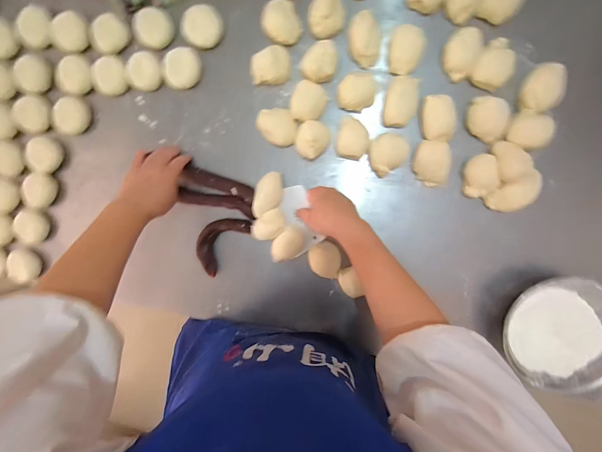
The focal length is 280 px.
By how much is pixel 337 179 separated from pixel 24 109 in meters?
0.640

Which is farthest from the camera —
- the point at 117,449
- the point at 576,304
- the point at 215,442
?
the point at 576,304

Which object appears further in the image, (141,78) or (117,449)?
(141,78)

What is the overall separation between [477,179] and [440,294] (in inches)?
8.44

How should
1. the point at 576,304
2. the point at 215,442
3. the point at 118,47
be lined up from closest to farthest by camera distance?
the point at 215,442 → the point at 576,304 → the point at 118,47

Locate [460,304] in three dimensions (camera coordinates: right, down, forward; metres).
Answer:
(0.288, 0.142, 0.501)

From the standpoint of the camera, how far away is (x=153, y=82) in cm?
52.3

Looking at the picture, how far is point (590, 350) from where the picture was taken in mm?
461

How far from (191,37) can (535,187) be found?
0.644 m

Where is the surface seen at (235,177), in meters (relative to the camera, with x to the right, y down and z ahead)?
(-0.125, -0.093, 0.535)

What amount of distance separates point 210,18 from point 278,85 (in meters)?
0.180

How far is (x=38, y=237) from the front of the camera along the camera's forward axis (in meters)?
0.585

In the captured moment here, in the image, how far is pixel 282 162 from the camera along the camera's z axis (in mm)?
525

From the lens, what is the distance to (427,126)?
1.564 feet

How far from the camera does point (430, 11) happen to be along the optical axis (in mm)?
467

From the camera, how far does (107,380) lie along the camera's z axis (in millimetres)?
279

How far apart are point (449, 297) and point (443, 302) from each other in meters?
0.013

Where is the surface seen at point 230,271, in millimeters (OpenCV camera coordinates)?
(-141, 91, 564)

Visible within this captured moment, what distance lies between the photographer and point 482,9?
0.459 metres

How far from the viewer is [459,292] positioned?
1.656ft

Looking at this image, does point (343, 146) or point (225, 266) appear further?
point (225, 266)

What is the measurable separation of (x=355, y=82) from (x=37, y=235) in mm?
697
